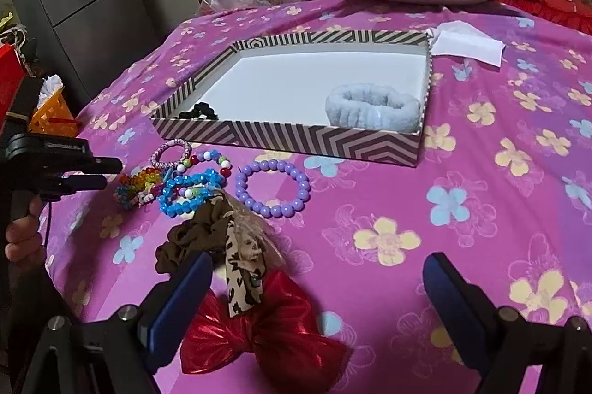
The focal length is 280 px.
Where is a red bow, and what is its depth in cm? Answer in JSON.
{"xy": [263, 335], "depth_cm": 14.5}
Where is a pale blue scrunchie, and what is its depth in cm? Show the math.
Position in the image: (373, 107)
Endpoints: (325, 103), (421, 112)
Span in the image = √((421 - 325)² + (112 - 103)²) = 96 px
Actual span ≈ 8.2 cm
Depth = focal length × actual span / span in the image = 280 × 8.2 / 96 = 23.9 cm
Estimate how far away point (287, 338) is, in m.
0.141
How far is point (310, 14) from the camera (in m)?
0.555
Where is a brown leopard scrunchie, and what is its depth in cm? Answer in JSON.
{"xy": [217, 238], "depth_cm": 18.5}
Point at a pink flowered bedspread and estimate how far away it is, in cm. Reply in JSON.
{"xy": [535, 206], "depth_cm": 17.4}
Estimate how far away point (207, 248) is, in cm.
18.2
